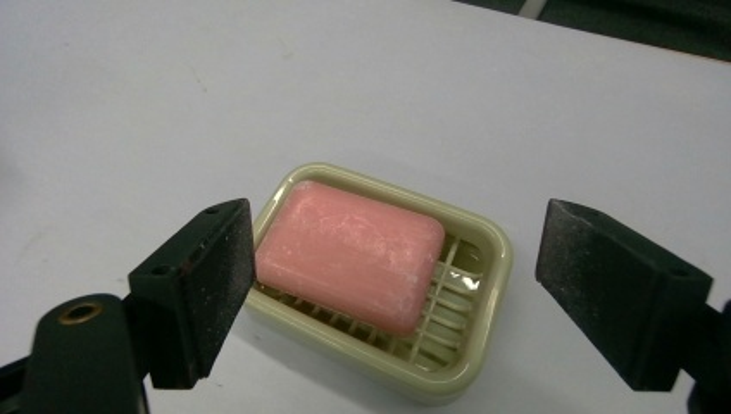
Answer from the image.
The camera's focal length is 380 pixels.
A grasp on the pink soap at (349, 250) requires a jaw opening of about 2.0 inches.
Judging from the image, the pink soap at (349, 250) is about 2.9 inches long.
